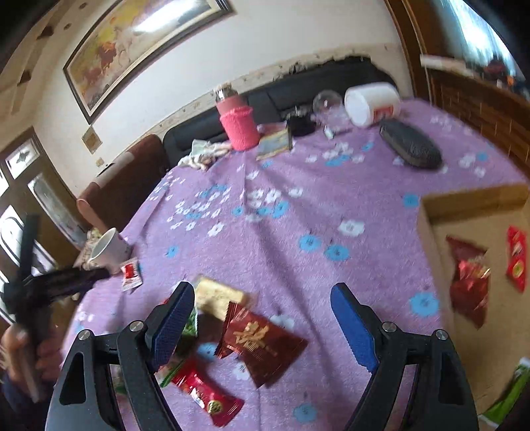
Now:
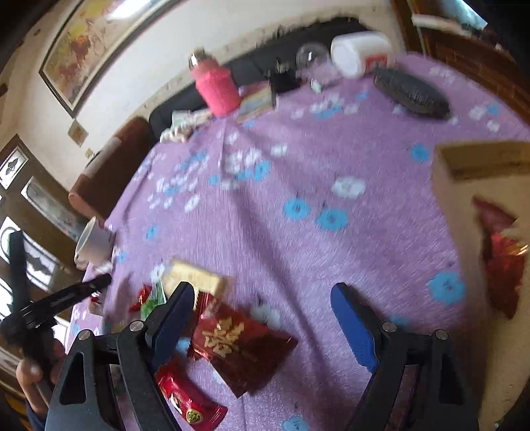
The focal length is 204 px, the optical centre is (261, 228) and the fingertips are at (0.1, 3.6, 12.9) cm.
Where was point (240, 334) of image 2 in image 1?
[265, 334]
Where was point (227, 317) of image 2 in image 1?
[254, 321]
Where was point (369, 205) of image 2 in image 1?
[366, 242]
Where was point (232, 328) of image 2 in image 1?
[259, 329]
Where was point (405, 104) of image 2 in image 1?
[404, 156]
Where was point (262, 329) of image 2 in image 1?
[281, 331]
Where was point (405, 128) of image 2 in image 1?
[401, 178]
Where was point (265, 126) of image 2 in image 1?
[283, 168]
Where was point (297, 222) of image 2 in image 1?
[309, 253]
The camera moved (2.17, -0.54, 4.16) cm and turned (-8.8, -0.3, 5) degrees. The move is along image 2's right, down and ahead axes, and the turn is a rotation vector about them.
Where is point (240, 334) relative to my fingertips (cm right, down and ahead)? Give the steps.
Same point in image 1: (265, 334)
Lens distortion: large, but it mostly cancels out here
Without the rotation = (265, 334) rotated by (8.8, 0.3, -5) degrees = (273, 296)
Disparity in y = 296 - 334 = -38 px
Pixels from centre = 296 - 228 = 68 px
Depth = (focal length × move down - pixels from centre × move ahead) / disparity = (204 × (-0.54) - 68 × 4.16) / (-38) = (-110.16 - 282.88) / (-38) = -393.04 / (-38) = 10.3 cm
Right of the camera ≈ -1.2 cm
Down from the camera ≈ 5.9 cm
Offset = (right, down, depth) - fingertips = (-1.2, 5.9, 10.3) - (0.1, 3.6, 12.9) = (-1.3, 2.3, -2.6) cm
Between the fingers? maybe
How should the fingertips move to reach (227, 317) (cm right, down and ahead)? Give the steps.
Same point in image 1: (254, 321)
Lens distortion: small
Without the rotation = (254, 321) rotated by (8.8, 0.3, -5) degrees = (262, 286)
Disparity in x = 262 - 227 = 35 px
Pixels from centre = 262 - 261 = 1 px
Depth = (focal length × move right - pixels from centre × move ahead) / disparity = (204 × 2.17 - 1 × 4.16) / 35 = (442.68 - 4.16) / 35 = 438.52 / 35 = 12.5 cm
Right of the camera ≈ -2.3 cm
Down from the camera ≈ 5.8 cm
Offset = (right, down, depth) - fingertips = (-2.3, 5.8, 12.5) - (0.1, 3.6, 12.9) = (-2.4, 2.2, -0.4) cm
Between the fingers? no
